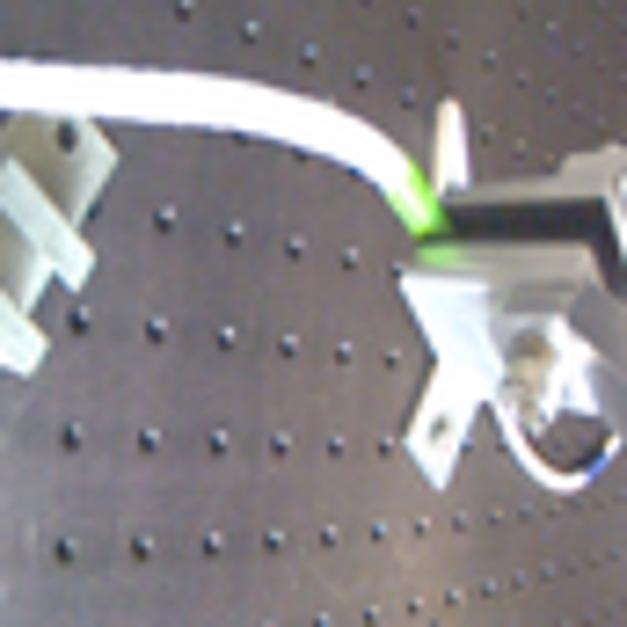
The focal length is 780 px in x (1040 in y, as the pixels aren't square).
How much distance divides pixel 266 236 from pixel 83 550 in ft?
0.305

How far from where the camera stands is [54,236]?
175mm

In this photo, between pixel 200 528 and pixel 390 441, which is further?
pixel 390 441

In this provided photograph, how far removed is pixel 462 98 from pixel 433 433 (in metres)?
0.102

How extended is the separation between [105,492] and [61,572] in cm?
2.1

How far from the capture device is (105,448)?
21.4 cm

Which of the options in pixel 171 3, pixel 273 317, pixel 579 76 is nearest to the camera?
pixel 171 3

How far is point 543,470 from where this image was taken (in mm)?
349

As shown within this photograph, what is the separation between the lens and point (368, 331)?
278 mm

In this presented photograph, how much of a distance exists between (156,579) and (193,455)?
0.031m

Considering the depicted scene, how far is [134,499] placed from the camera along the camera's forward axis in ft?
0.724

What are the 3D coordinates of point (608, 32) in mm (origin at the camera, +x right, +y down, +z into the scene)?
(160, -112, 388)

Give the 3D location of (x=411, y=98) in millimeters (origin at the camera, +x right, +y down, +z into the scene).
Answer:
(38, -62, 291)

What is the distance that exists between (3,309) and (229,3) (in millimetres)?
109

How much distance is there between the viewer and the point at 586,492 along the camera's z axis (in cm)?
38.4

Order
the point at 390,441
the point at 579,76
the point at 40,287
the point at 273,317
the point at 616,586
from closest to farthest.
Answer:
the point at 40,287, the point at 273,317, the point at 390,441, the point at 579,76, the point at 616,586

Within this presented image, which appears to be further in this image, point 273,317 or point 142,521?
point 273,317

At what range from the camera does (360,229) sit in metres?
0.274

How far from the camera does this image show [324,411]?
26.6 cm

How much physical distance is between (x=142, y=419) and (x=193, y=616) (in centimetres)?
5.2

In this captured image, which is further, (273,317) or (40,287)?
(273,317)

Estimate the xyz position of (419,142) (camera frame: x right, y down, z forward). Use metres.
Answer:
(0.040, -0.049, 0.292)

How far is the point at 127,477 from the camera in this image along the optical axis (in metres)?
0.219
